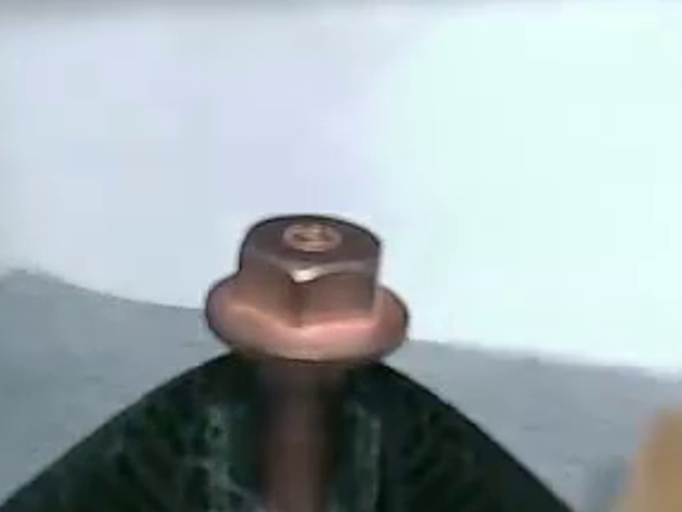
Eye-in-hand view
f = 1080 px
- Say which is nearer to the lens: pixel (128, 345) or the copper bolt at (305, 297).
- The copper bolt at (305, 297)
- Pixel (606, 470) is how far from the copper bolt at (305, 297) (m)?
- About 0.403 m
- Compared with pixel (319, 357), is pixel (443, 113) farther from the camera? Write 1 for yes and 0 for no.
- 1
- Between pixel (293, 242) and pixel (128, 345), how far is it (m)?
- About 0.598 m
